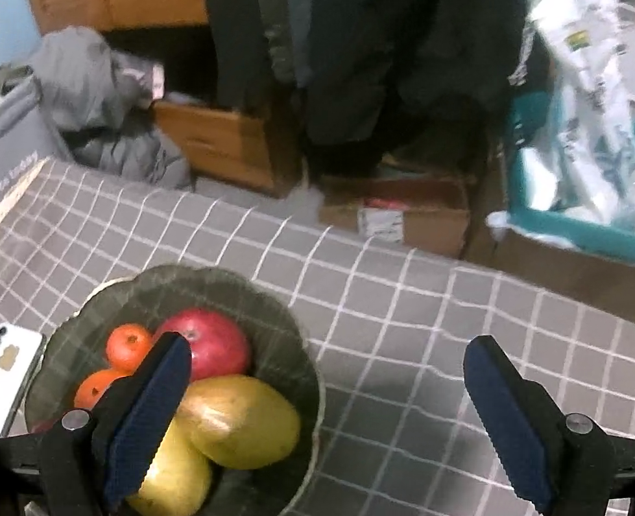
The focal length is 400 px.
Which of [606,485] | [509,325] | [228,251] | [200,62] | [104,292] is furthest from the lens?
[200,62]

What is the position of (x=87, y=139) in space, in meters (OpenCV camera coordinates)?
(-0.498, -0.248, 0.735)

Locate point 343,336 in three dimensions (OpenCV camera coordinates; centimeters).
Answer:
(2.0, 6.2, 31.5)

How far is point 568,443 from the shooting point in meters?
0.06

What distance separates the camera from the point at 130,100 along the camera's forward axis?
737mm

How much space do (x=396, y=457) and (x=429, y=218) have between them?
49.9 centimetres

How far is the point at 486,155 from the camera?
2.122 feet

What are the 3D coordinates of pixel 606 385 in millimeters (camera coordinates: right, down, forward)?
(237, 110, 256)

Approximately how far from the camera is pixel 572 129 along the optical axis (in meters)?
0.41

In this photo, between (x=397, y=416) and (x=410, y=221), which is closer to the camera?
(x=397, y=416)

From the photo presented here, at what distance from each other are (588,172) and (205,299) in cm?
47.7

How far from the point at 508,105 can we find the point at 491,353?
523mm

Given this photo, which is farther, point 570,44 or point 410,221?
point 410,221

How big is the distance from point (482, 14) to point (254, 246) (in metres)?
0.40

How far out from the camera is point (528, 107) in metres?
0.50

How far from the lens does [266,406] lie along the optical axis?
22.9 cm

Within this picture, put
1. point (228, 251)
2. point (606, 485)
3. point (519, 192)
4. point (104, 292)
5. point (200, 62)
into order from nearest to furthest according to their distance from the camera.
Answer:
point (606, 485) < point (104, 292) < point (228, 251) < point (519, 192) < point (200, 62)

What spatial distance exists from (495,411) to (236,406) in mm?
168

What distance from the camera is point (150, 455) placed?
0.08m

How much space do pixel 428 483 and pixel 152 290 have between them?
277 mm

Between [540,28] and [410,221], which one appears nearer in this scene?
[540,28]

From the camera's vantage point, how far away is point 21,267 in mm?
387

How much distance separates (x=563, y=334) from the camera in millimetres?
281
